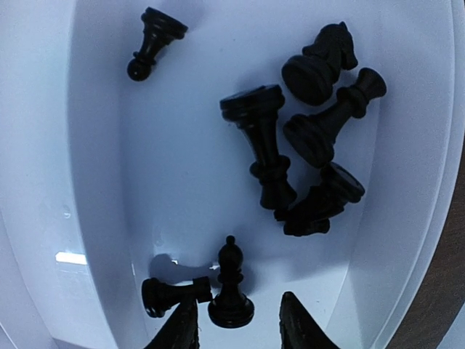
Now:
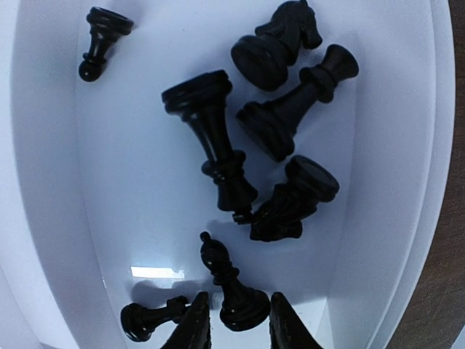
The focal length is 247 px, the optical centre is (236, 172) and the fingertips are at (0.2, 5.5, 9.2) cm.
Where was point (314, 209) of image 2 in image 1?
[342, 208]
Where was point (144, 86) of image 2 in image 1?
[195, 91]
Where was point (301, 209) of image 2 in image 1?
[332, 209]
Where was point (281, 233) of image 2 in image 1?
[312, 228]
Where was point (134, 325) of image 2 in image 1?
[157, 300]
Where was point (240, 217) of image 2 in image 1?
[279, 214]
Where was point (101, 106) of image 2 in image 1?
[148, 106]
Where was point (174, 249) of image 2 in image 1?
[208, 237]
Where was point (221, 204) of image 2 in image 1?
[263, 202]
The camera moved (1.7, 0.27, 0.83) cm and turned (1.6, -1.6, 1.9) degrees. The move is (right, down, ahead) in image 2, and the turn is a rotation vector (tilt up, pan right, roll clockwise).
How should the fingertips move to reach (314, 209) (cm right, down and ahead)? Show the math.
Match in image 1: (342, 208)
Lens distortion: too large to triangulate
Estimated depth ≈ 7.3 cm
Right of the camera = (x - centre x) × depth / focal length = (314 - 236) × 7.3 / 247 = 2.3 cm
Down from the camera = (y - centre y) × depth / focal length = (209 - 172) × 7.3 / 247 = 1.1 cm
Offset = (right, down, depth) - fingertips = (2.3, 1.1, 7.3) - (0.2, 5.5, 9.2) = (2.1, -4.4, -1.9) cm
Would the fingertips close on that exact spot? no
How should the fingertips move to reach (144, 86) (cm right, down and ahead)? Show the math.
Match in image 1: (195, 91)
Lens distortion: too large to triangulate
Estimated depth ≈ 7.3 cm
Right of the camera ≈ -2.9 cm
Down from the camera ≈ -2.8 cm
Offset = (right, down, depth) - fingertips = (-2.9, -2.8, 7.3) - (0.2, 5.5, 9.2) = (-3.1, -8.3, -1.9) cm
Would the fingertips close on that exact spot? no
